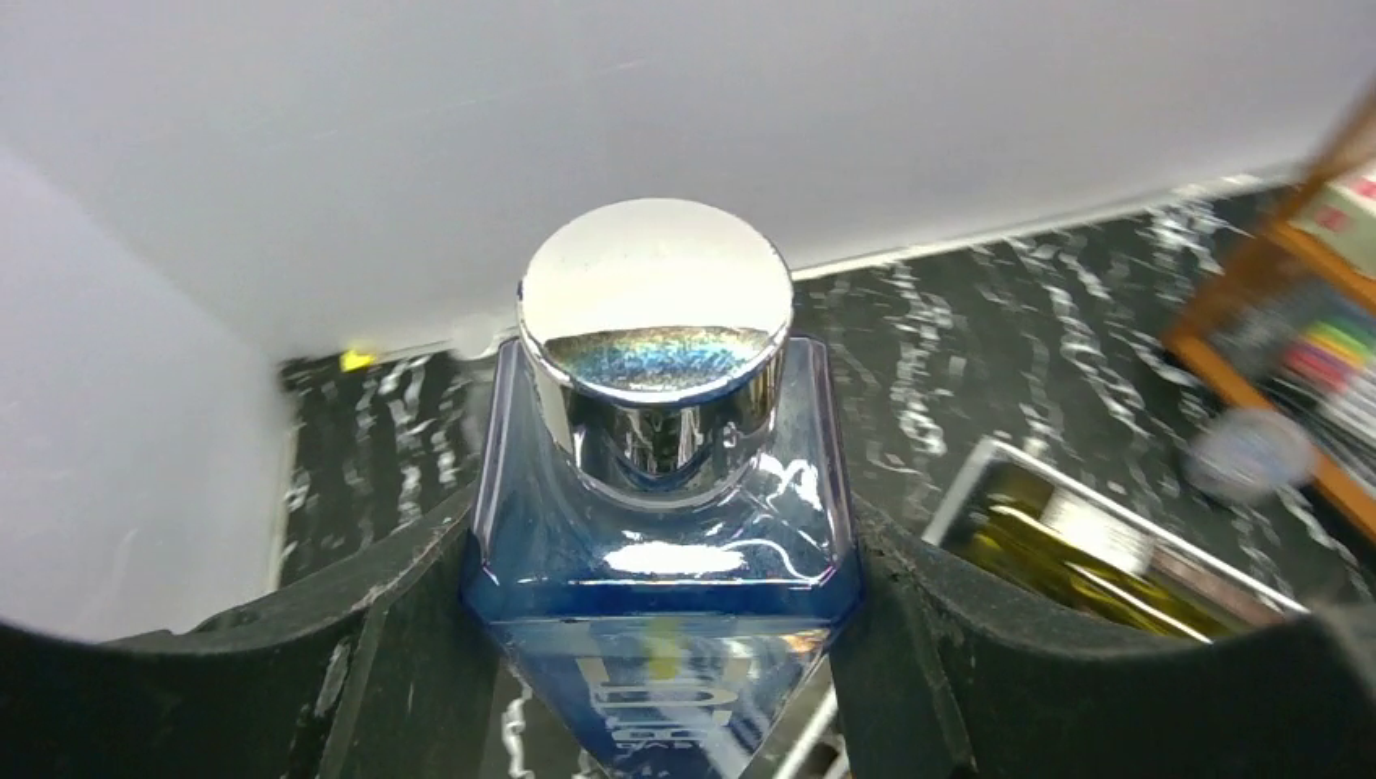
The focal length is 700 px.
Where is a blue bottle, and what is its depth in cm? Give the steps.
Position in the image: (661, 593)
Edges: (484, 461), (851, 521)
Span in pixels = √((851 − 484)² + (521 − 461)²) = 372 px
Physical span ≈ 5.8 cm
Depth = focal length × physical span ÷ span in pixels = 700 × 5.8 ÷ 372 = 10.9 cm
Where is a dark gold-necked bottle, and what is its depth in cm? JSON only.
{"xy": [1034, 534], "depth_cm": 35.9}
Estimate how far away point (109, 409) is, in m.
0.51
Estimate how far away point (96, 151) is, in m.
0.49
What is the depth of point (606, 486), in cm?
10.4
